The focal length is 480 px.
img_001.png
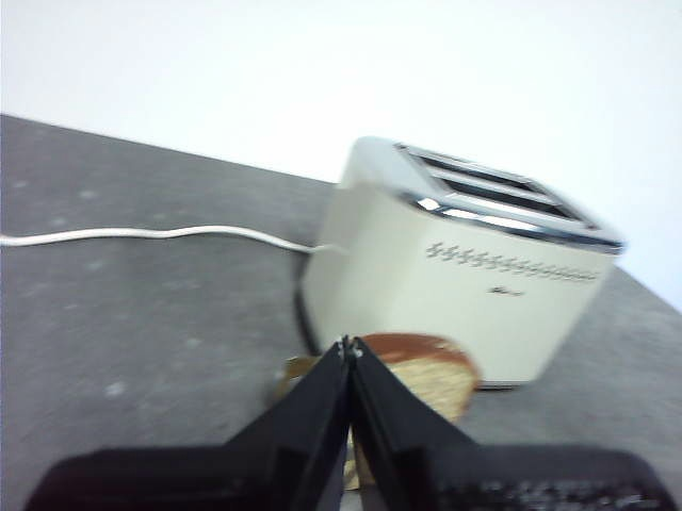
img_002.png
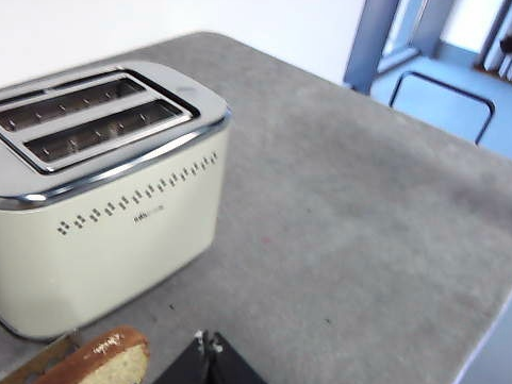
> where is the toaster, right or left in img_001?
right
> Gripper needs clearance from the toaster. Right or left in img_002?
right
